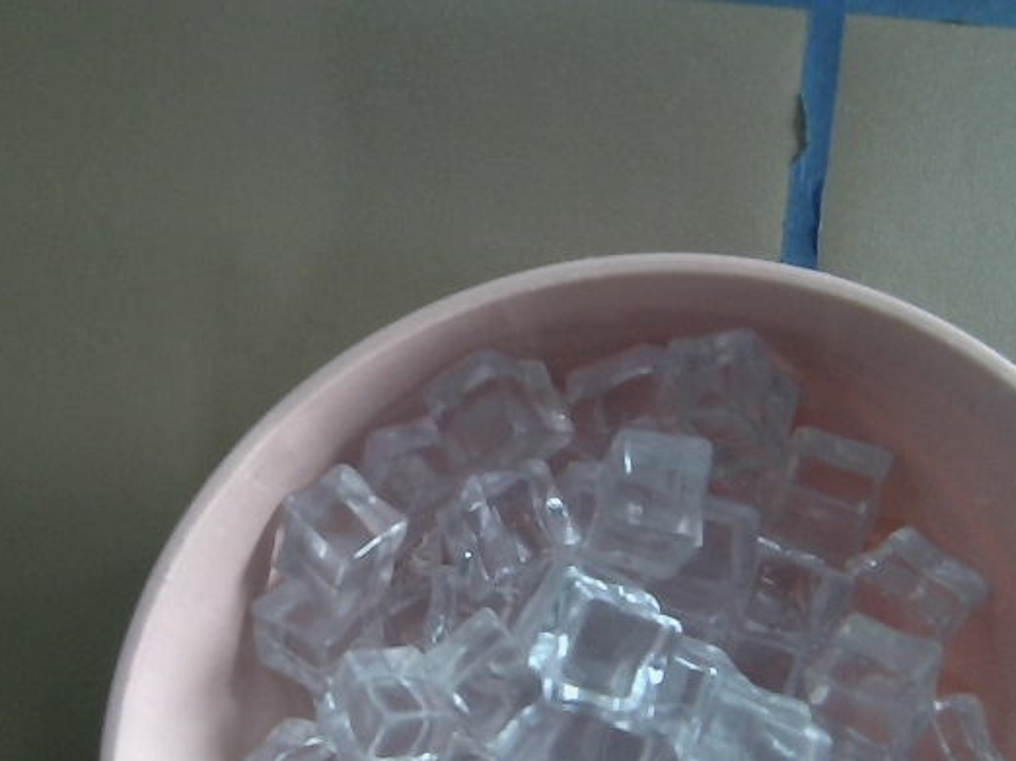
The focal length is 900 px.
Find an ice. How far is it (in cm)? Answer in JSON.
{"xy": [341, 536], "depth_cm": 19.6}
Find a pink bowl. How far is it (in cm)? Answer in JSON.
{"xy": [896, 378], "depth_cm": 17.4}
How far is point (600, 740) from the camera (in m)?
0.186
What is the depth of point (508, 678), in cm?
18.9
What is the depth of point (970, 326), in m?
0.252
